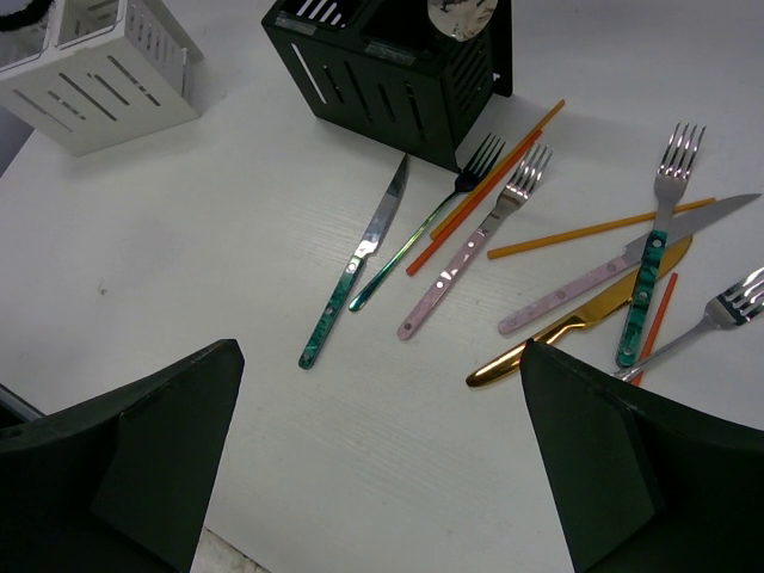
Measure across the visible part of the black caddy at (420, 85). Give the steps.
Real size ~ 21.2 cm
Edges: (297, 85), (511, 85)
Apparent size = 511 - 297 = 214 px
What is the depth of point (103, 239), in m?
0.549
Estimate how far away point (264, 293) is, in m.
0.462
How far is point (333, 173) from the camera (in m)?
0.491
